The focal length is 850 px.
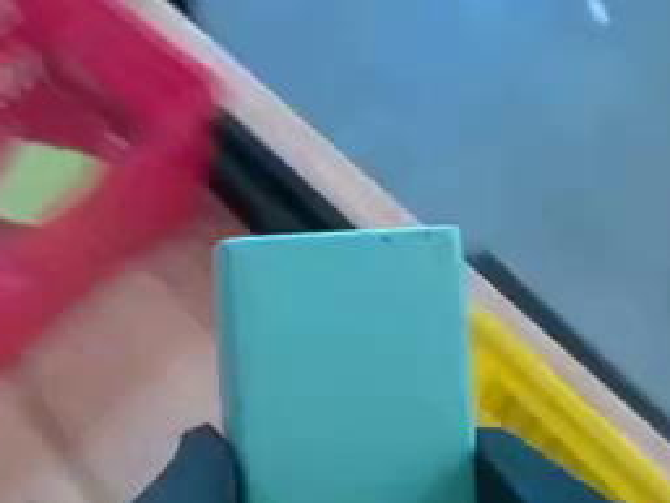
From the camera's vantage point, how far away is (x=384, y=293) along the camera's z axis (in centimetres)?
9.2

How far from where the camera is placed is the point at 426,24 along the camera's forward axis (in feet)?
5.000

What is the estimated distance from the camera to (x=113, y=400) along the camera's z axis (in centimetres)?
25.6

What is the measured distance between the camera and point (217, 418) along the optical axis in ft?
0.828

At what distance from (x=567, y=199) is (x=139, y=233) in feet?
3.690

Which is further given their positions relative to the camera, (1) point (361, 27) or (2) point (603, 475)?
(1) point (361, 27)

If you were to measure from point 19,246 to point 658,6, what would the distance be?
1.520 metres

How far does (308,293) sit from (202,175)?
0.646 feet

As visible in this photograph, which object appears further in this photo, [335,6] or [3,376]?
[335,6]

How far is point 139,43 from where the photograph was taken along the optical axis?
0.874ft

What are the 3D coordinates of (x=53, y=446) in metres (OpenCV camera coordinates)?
(-0.086, 0.060, 0.247)

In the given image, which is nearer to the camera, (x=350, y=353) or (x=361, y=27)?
(x=350, y=353)

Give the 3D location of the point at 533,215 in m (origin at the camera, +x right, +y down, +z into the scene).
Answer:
(0.293, -0.051, 1.303)

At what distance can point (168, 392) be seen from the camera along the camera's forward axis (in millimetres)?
258

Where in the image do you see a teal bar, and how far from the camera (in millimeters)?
(345, 415), 89 millimeters

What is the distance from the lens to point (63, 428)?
25.1 cm

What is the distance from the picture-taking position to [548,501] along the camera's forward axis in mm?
82

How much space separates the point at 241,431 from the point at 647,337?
3.903 ft
